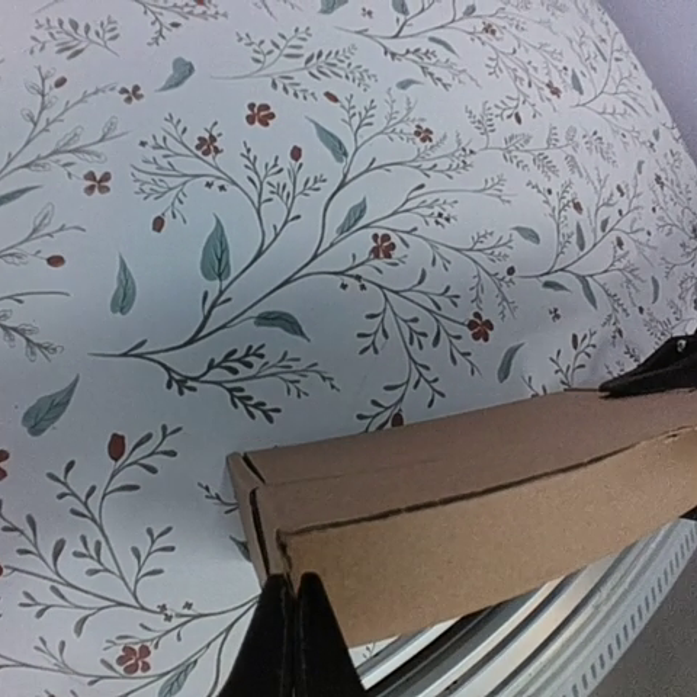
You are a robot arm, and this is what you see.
> Say whether the cardboard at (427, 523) is left of the gripper. Reply YES or NO.
NO.
> how far do I still have to push forward to be even with the cardboard
About 31 mm.
